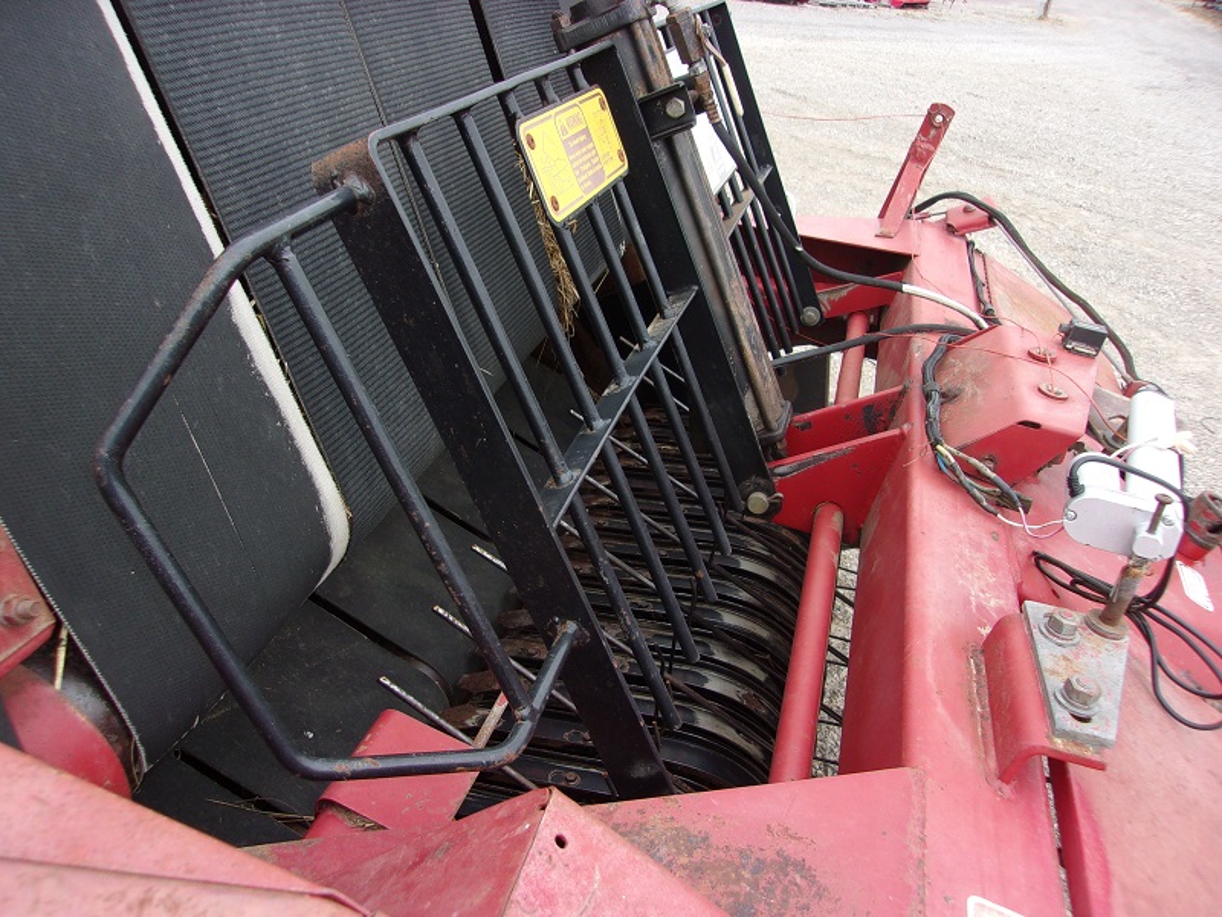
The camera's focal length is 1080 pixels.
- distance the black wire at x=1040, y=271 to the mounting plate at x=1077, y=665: 3 feet
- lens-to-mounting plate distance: 4 feet
